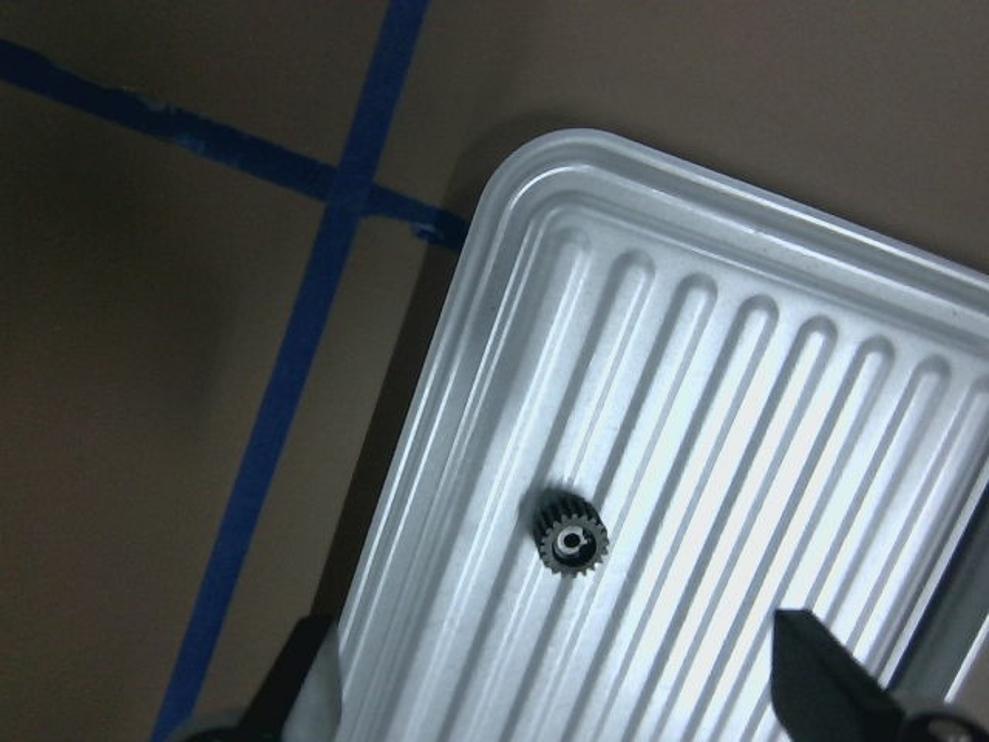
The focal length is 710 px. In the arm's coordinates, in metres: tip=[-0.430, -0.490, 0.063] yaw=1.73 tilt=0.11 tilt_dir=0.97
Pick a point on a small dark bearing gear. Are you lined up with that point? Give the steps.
Small dark bearing gear: at (572, 534)
Spot straight below the gripper: (521, 529)
Offset right in the image ≈ 0.015 m
Offset up in the image ≈ 0.001 m
Image right, in the arm's axes = (cos(yaw), sin(yaw)) = (cos(1.73), sin(1.73)) = (-0.159, 0.987)
Image up, in the arm's axes = (-sin(yaw), cos(yaw)) = (-0.987, -0.159)
Move = offset right · image right + offset up · image up = 0.015 · (-0.159, 0.987) + 0.001 · (-0.987, -0.159) = (-0.003, 0.015) m
New position = tip + move = (-0.430, -0.490) + (-0.003, 0.015) = (-0.433, -0.475) m
Distance to move = √((-0.003)² + 0.015²) = 0.015 m
Lined up (within 0.02 m)? 0.015 < 0.02, so yes
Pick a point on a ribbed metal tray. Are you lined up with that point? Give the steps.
Ribbed metal tray: at (671, 343)
Spot straight below the gripper: (521, 529)
Offset right in the image ≈ 0.045 m
Offset up in the image ≈ 0.057 m
Image right, in the arm's axes = (cos(yaw), sin(yaw)) = (cos(1.73), sin(1.73)) = (-0.159, 0.987)
Image up, in the arm's axes = (-sin(yaw), cos(yaw)) = (-0.987, -0.159)
Move = offset right · image right + offset up · image up = 0.045 · (-0.159, 0.987) + 0.057 · (-0.987, -0.159) = (-0.063, 0.035) m
New position = tip + move = (-0.430, -0.490) + (-0.063, 0.035) = (-0.493, -0.455) m
Distance to move = √((-0.063)² + 0.035²) = 0.072 m
Lined up (within 0.02 m)? 0.072 ≥ 0.02, so no
